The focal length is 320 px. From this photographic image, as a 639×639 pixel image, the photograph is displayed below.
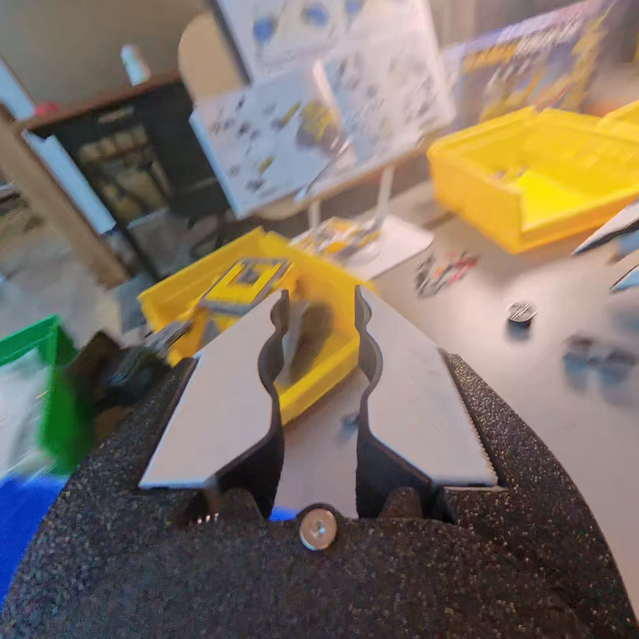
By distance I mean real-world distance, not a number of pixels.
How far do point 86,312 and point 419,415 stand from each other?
8.794 feet

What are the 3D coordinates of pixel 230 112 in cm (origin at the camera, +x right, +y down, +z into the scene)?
(-10.6, -25.0, 39.7)

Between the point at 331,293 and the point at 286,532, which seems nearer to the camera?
the point at 286,532

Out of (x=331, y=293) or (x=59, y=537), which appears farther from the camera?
(x=331, y=293)

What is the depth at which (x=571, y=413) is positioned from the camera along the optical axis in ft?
0.98

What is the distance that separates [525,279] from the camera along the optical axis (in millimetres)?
444

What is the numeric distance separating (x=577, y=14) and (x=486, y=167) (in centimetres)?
26.1

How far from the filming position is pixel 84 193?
3035 mm

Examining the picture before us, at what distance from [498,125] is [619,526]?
673 millimetres

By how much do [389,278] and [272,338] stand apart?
450mm

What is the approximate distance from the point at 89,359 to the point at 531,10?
93.9 centimetres

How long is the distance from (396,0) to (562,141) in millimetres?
368

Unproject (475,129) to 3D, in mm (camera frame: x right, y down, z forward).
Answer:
(304, -368, 624)

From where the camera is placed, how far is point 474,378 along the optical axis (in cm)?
8.7

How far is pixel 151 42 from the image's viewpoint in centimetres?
283.3

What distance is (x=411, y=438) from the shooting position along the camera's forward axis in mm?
70

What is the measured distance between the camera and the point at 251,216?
2.35 m

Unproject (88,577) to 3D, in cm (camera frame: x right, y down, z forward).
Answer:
(-3.6, 4.0, 5.0)

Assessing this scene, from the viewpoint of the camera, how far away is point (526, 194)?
23.56 inches

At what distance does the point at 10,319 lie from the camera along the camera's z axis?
245.8cm
